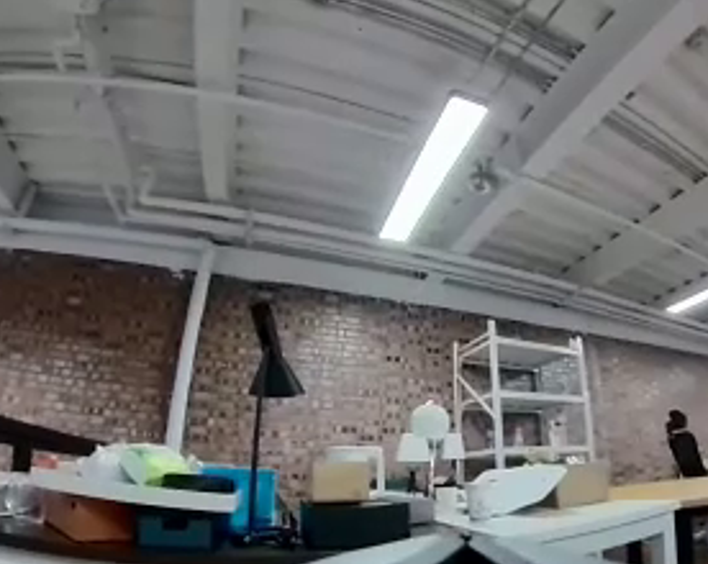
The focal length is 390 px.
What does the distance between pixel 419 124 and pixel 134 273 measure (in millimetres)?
2372

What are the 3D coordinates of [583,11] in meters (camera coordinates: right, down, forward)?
(1.076, -1.464, 1.621)

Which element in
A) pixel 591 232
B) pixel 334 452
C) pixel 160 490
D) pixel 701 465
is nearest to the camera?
pixel 160 490

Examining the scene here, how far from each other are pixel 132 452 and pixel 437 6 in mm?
2185

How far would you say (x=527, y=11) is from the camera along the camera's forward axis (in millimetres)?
1715

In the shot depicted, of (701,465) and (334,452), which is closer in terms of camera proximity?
(334,452)

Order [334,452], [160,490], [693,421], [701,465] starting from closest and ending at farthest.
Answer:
[160,490] < [334,452] < [701,465] < [693,421]

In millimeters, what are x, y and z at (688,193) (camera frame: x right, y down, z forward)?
(2624, -841, 2417)

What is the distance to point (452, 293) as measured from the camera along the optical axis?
354.4cm

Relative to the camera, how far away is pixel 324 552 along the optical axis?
60.0 cm

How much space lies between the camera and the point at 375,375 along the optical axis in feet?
9.98

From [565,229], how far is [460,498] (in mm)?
2910

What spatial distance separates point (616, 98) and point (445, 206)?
1.61m

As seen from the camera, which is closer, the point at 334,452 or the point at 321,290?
the point at 334,452

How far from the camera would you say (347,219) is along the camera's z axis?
11.242ft

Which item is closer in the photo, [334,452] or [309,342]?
[334,452]

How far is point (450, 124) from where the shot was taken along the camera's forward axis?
1.74 meters

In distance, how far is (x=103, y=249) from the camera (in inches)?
118.74

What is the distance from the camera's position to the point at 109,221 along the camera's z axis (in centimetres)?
317.3

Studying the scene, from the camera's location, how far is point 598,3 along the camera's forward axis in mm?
1560

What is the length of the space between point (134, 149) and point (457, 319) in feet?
9.65

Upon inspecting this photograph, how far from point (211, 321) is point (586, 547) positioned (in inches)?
112.83

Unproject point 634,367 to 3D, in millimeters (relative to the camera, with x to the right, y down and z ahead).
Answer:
(3312, 957, 3750)
